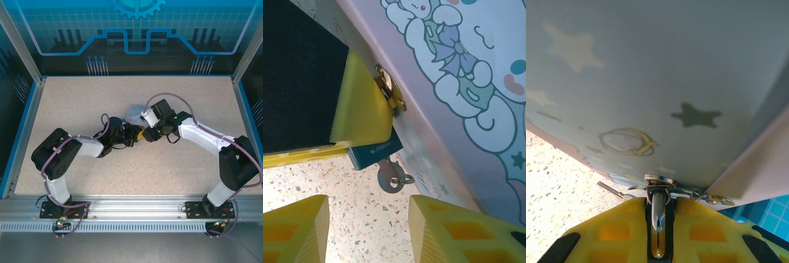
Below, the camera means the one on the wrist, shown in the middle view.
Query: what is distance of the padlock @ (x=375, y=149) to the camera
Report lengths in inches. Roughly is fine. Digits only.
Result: 4
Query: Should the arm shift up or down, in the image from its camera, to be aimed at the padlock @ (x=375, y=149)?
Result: up
